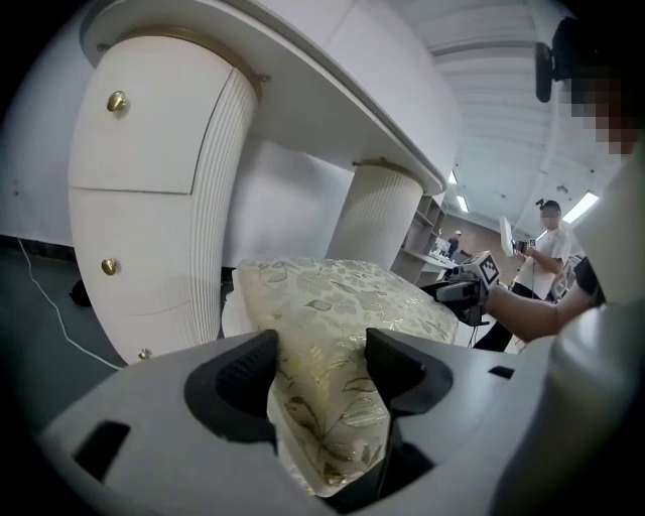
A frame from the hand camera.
<question>Which sits in front relative to the camera, point (286, 273) or point (321, 321)?</question>
<answer>Point (321, 321) is closer to the camera.</answer>
<question>What's the distance to the stool seen at (333, 296) from the camera position?</question>
<answer>I'd estimate 13.1 cm.</answer>
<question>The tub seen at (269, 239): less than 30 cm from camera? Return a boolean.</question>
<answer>I can't find the tub in this picture.</answer>
<question>Is point (261, 265) more in the foreground than point (400, 260)? Return a boolean.</question>
<answer>true</answer>
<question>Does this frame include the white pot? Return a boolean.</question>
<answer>false</answer>
